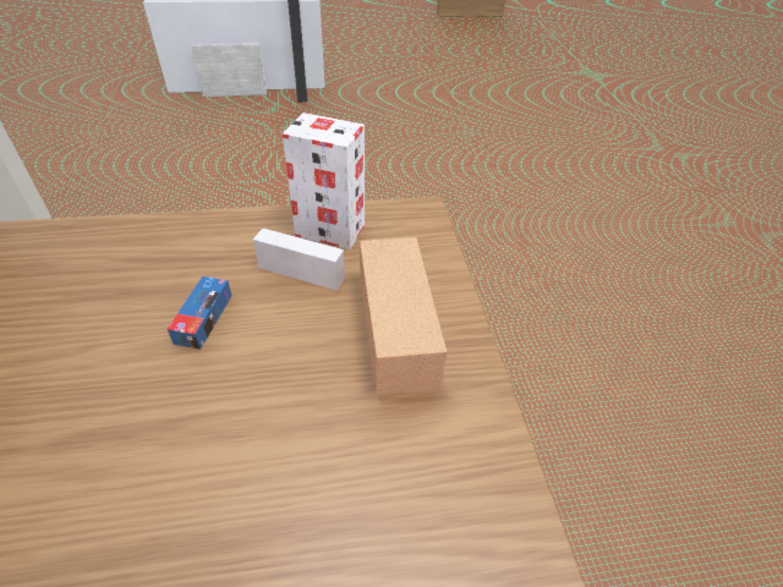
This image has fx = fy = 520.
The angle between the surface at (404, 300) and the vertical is 90 degrees.
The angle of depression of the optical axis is 45 degrees.
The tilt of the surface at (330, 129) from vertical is 90 degrees.
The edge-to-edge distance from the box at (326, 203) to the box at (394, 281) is 2.9 inches.
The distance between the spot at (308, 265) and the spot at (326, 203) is 4.2 inches.
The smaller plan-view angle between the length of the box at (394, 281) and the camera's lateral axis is 82 degrees.
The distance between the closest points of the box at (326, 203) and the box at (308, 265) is 2.5 inches.
